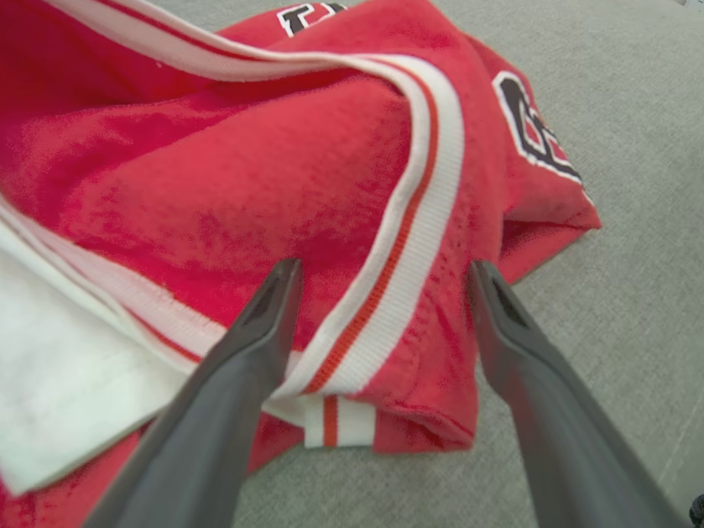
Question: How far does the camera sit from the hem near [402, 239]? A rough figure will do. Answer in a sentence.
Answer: The photo places the hem near [402, 239] at a depth of 98 mm.

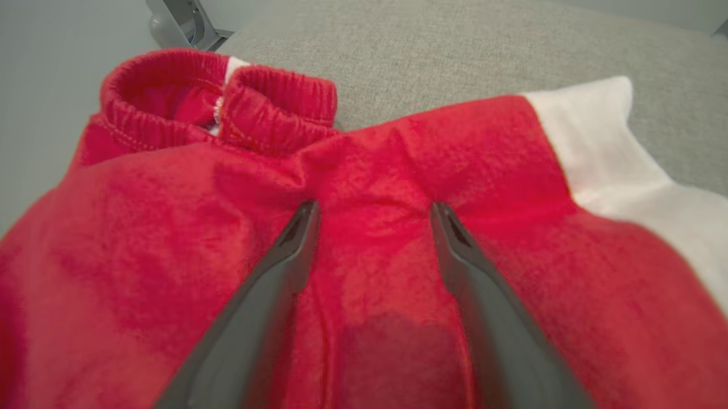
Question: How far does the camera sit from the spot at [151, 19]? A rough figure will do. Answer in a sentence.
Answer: The photo places the spot at [151, 19] at a depth of 396 mm.

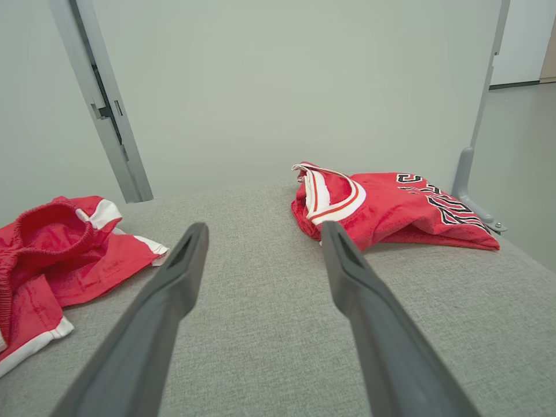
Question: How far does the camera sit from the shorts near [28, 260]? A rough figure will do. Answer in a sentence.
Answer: The photo places the shorts near [28, 260] at a depth of 247 mm.

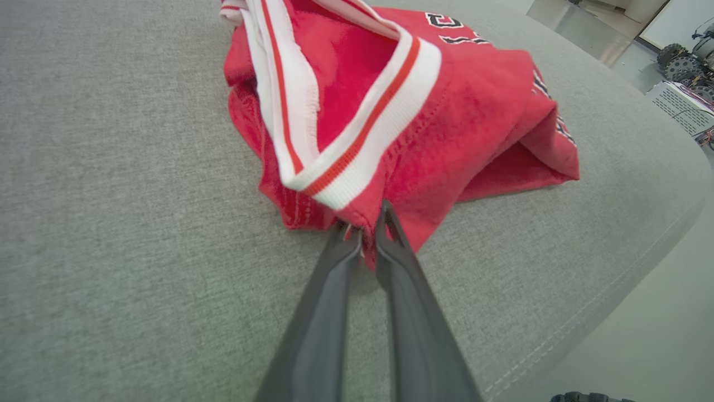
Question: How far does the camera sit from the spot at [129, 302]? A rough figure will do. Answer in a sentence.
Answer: The photo places the spot at [129, 302] at a depth of 89 mm.

